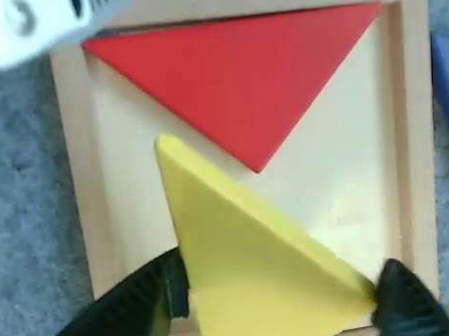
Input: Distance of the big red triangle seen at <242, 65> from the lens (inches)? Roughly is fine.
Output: 5
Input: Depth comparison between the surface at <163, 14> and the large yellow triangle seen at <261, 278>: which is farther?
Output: surface at <163, 14>
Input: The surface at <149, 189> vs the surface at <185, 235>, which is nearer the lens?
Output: surface at <185, 235>
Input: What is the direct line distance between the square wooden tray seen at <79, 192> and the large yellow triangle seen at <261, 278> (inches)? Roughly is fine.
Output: 3
